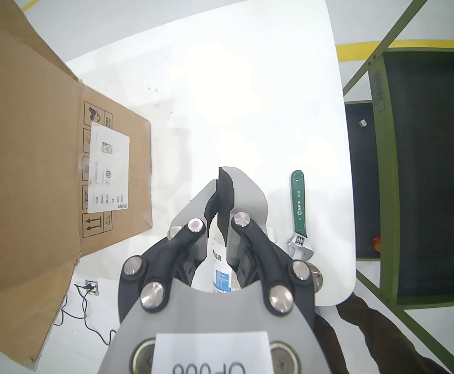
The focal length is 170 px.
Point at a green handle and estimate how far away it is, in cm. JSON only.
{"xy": [297, 183], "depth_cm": 28.8}
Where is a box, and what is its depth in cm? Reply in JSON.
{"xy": [49, 112], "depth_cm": 17.3}
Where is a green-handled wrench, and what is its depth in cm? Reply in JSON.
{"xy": [298, 244], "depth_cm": 28.8}
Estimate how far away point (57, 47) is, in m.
1.33
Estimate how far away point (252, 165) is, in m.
0.32
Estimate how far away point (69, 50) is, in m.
1.29
